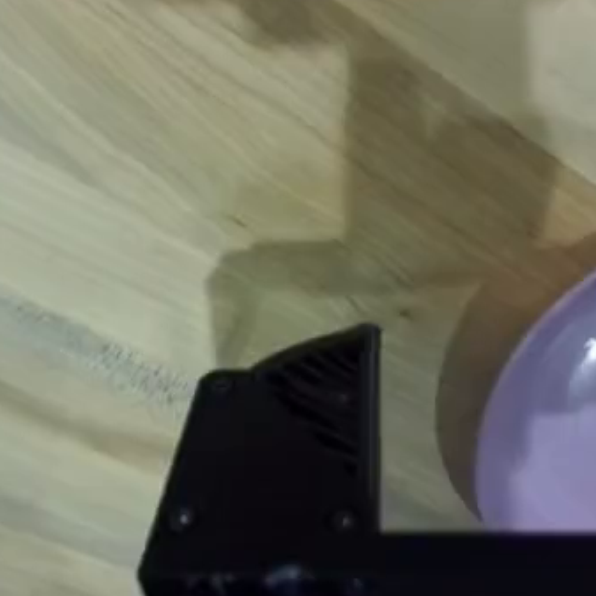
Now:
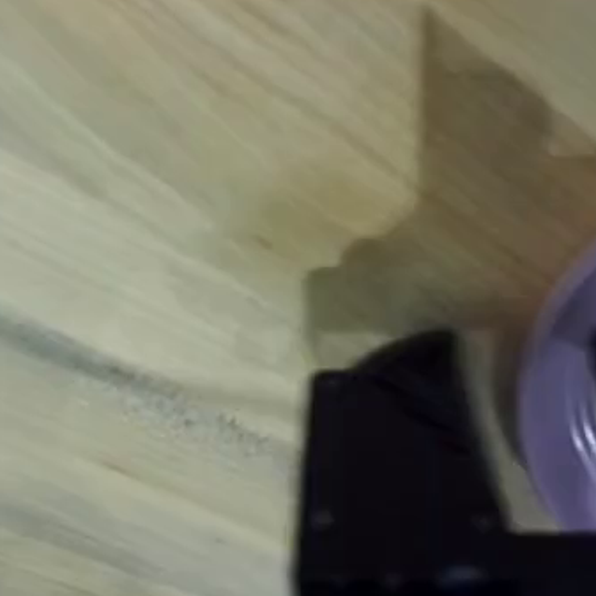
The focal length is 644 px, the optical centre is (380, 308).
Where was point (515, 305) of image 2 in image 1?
[457, 271]
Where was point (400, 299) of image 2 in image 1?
[358, 270]
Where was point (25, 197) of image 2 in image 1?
[29, 186]
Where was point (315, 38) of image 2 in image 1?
[278, 45]
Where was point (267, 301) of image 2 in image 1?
[242, 276]
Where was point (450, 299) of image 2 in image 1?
[401, 269]
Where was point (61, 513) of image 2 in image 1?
[46, 500]
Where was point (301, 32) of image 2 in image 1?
[266, 41]
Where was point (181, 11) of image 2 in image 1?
[168, 25]
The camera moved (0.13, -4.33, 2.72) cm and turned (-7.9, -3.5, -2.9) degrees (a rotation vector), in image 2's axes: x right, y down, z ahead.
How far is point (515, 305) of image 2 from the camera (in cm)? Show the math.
In image 1: (457, 271)
Lens distortion: small
Without the rotation = (457, 271) rotated by (7.9, 3.5, 2.9) degrees = (503, 185)
Parallax in y = 185 − 305 = -120 px
Pixels from centre = 185 − 308 = -123 px
Depth = (focal length × move down − pixels from centre × move ahead) ÷ parallax = (644 × (-4.33) − (-123) × 2.72) ÷ (-120) = (-2788.52 − (-334.56)) ÷ (-120) = -2453.96 ÷ (-120) = 20.4 cm
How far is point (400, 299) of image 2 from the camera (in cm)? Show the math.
In image 1: (358, 270)
Lens distortion: small
Without the rotation = (358, 270) rotated by (7.9, 3.5, 2.9) degrees = (402, 180)
Parallax in y = 180 − 299 = -119 px
Pixels from centre = 180 − 308 = -128 px
Depth = (focal length × move down − pixels from centre × move ahead) ÷ parallax = (644 × (-4.33) − (-128) × 2.72) ÷ (-119) = (-2788.52 − (-348.16)) ÷ (-119) = -2440.36 ÷ (-119) = 20.5 cm
